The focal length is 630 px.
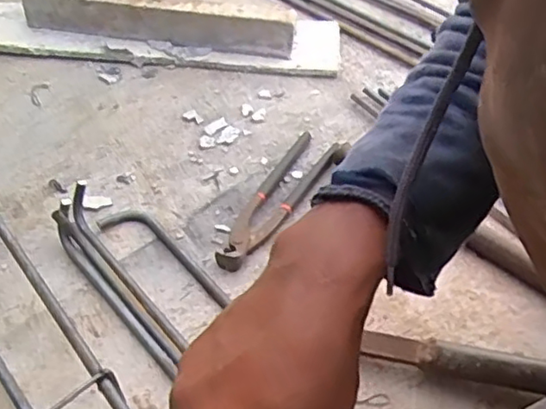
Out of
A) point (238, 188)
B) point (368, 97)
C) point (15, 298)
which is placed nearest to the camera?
point (15, 298)

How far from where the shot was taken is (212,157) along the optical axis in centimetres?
74.2

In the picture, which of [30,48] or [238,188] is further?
[30,48]

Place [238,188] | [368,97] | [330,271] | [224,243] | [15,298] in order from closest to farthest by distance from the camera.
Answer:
[330,271] < [15,298] < [224,243] < [238,188] < [368,97]

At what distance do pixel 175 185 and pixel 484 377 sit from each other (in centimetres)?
37.2

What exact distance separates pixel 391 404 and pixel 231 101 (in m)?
0.45

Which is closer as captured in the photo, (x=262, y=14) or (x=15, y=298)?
(x=15, y=298)

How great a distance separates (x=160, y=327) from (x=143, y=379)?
0.05 meters

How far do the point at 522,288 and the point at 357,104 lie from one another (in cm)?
32.6

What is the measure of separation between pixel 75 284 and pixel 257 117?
32.1cm

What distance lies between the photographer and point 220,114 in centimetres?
80.0

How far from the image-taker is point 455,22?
375 millimetres

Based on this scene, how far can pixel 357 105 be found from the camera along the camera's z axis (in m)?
0.82

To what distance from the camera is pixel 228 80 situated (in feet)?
2.82

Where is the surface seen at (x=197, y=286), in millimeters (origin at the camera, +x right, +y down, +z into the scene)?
(-72, 78, 604)

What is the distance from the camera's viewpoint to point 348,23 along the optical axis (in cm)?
96.8

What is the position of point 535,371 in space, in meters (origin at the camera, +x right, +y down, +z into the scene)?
(0.212, 0.135, 0.513)

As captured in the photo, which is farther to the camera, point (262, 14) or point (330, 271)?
point (262, 14)

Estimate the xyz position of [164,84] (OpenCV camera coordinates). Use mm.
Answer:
(-147, -163, 851)

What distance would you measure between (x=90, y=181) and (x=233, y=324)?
42.9cm

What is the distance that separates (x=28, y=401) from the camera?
1.663 ft

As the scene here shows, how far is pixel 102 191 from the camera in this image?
69.1 centimetres

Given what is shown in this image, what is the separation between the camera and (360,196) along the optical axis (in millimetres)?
323
